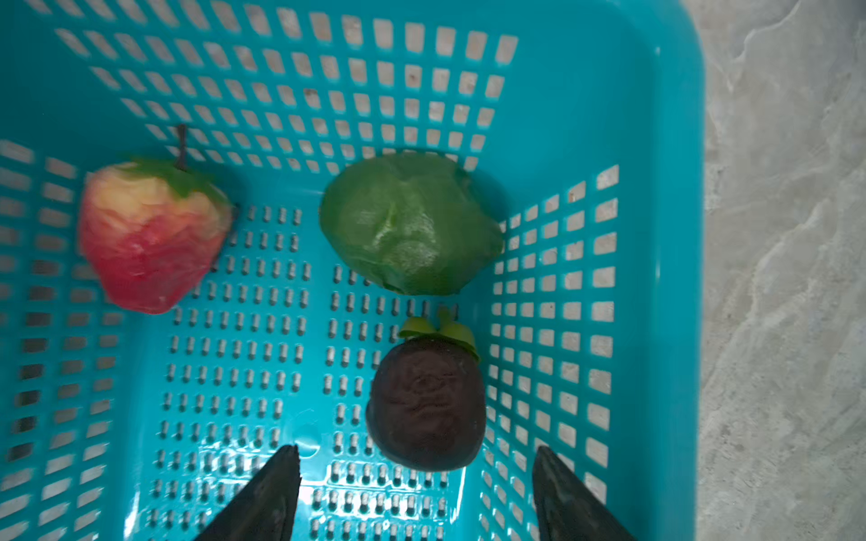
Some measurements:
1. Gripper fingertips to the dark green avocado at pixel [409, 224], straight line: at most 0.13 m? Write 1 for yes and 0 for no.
1
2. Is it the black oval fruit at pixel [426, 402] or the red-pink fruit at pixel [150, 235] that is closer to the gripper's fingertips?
The black oval fruit.
